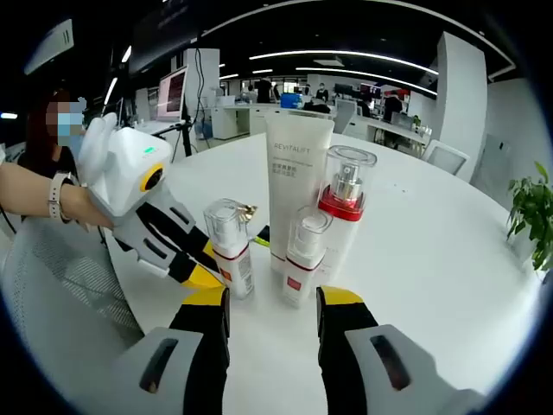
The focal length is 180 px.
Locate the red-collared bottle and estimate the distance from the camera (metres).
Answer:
[342,204], 0.135 metres

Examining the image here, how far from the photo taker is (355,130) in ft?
6.281

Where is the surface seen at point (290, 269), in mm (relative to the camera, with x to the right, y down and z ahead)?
(15, 53, 154)

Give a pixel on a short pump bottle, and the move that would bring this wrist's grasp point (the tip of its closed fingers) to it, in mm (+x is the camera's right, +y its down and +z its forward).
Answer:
(301,255), offset (10, -19, 10)

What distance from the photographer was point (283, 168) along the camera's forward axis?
0.154m

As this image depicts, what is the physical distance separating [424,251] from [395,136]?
10.407ft

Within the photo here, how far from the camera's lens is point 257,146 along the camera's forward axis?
709 millimetres

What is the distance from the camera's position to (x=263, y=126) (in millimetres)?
2738

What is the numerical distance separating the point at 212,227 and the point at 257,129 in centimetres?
301.8

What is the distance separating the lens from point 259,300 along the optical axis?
0.648 feet

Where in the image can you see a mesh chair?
(61, 284)

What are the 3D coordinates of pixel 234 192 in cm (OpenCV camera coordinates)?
(-8.7, -3.6, 40.3)

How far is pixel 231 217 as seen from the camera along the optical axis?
0.130 meters

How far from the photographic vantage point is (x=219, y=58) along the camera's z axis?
3.441 metres

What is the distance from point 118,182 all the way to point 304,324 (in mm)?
218

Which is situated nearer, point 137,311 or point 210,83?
point 137,311

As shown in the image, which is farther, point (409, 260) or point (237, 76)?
point (237, 76)

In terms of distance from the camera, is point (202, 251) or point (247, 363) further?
point (202, 251)

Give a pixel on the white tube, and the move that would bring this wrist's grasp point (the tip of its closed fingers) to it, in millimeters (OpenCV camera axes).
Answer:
(297,191), offset (9, -70, 29)

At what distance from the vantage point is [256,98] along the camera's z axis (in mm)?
3937

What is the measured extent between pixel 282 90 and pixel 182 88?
209.73 inches
